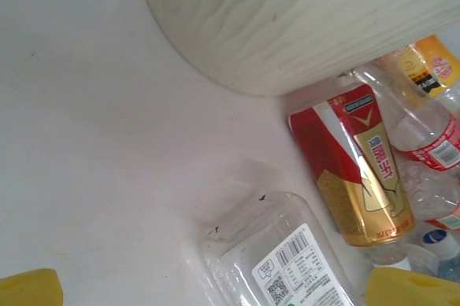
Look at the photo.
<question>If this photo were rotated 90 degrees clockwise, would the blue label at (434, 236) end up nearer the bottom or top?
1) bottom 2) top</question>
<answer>1) bottom</answer>
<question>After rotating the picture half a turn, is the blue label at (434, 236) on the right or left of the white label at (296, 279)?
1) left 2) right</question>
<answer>1) left</answer>
